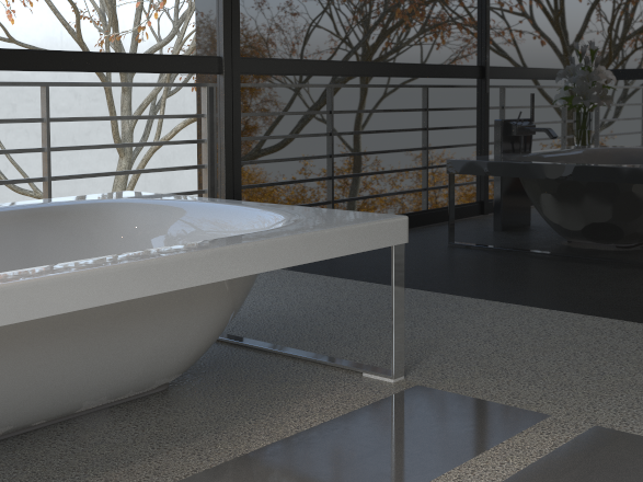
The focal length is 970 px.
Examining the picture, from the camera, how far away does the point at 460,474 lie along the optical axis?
2299 millimetres

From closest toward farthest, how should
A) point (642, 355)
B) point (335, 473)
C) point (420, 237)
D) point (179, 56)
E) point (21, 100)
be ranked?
1. point (335, 473)
2. point (642, 355)
3. point (420, 237)
4. point (179, 56)
5. point (21, 100)

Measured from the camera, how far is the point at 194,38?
20587 mm

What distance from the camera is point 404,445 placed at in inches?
97.8

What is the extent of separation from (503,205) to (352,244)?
1492mm

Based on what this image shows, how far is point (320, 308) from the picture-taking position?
404 centimetres

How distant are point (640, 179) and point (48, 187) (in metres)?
4.93

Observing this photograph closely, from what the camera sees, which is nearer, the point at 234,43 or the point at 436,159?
the point at 436,159

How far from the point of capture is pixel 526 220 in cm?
404

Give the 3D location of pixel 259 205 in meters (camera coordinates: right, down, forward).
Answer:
(-0.21, -0.12, 3.28)

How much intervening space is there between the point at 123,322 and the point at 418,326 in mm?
1536

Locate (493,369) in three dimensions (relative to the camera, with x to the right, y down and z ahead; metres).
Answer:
(0.54, 0.41, 3.16)

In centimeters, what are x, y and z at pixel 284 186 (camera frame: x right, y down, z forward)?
(-19, -27, 486)

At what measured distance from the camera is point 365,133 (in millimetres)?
4503

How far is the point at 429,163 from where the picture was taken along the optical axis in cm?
430

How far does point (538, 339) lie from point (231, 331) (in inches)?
43.7

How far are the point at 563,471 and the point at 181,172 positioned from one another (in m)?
4.85

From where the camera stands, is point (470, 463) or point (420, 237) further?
point (420, 237)

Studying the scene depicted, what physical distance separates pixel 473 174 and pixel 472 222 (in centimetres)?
21

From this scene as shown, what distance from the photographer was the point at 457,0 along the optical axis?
13.5ft

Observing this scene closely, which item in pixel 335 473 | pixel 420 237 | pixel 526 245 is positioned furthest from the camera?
pixel 420 237

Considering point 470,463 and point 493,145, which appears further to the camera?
point 493,145

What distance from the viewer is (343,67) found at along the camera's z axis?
453cm
